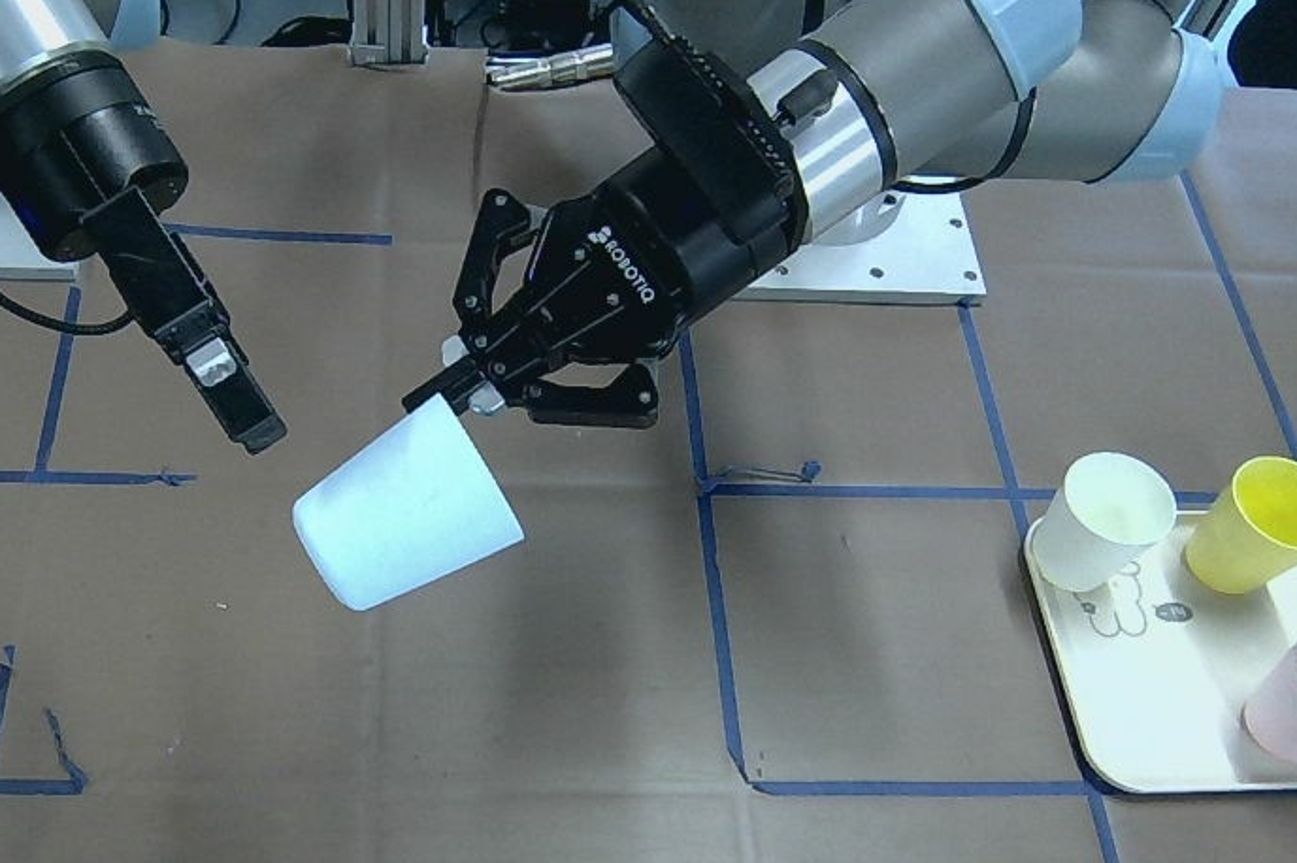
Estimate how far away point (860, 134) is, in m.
0.553
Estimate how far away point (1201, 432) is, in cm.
103.2
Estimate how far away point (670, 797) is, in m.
0.859
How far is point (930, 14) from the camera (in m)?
0.548
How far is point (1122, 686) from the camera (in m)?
0.910
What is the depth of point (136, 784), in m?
0.844
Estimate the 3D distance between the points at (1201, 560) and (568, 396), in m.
0.614
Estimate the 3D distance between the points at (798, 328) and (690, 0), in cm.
27.7
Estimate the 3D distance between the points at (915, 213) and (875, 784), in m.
0.523
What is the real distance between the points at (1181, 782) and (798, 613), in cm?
27.2
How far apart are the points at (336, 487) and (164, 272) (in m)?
0.115
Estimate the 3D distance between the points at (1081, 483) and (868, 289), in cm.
25.4
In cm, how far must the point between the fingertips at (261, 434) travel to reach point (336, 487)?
5.1
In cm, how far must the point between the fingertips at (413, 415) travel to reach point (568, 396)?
7.2
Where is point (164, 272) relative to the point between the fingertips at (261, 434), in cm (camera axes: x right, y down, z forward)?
-2.5, -5.4, -7.9
